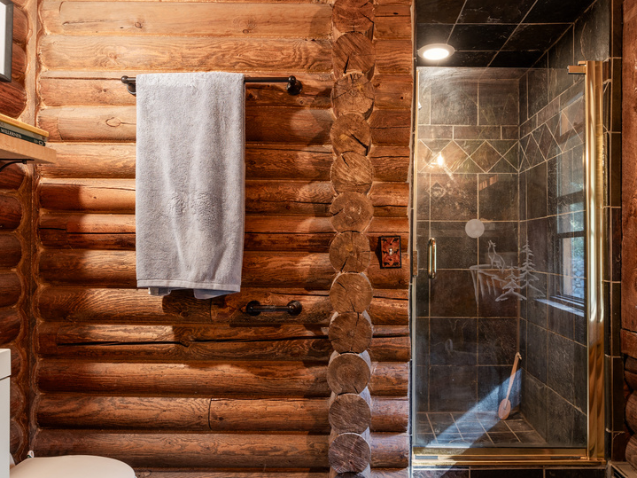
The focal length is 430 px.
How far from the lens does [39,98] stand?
85.2 inches

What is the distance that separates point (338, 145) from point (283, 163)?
0.40 m

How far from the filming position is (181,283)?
6.26ft

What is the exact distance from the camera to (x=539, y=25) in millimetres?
2215

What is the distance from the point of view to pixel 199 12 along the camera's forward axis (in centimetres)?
207

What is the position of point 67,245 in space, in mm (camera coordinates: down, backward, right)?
(28, -2146, -1155)

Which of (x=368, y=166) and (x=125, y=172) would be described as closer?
(x=368, y=166)

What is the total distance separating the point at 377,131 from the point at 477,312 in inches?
43.1

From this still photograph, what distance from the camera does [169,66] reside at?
2.08 metres

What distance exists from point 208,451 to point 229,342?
50 centimetres

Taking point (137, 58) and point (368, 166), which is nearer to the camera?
point (368, 166)

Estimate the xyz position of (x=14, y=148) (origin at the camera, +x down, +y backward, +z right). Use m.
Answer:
(-0.33, -1.70, -1.10)

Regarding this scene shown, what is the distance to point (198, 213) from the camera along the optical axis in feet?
6.21

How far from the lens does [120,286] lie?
212cm

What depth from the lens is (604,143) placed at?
6.52 ft

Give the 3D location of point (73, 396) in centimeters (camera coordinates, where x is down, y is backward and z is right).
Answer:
(73, -214, -112)

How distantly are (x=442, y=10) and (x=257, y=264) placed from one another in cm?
158

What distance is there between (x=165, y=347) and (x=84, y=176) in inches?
34.6

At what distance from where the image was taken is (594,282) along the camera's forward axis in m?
2.01

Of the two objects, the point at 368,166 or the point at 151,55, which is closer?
the point at 368,166

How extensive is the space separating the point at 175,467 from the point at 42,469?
567 mm
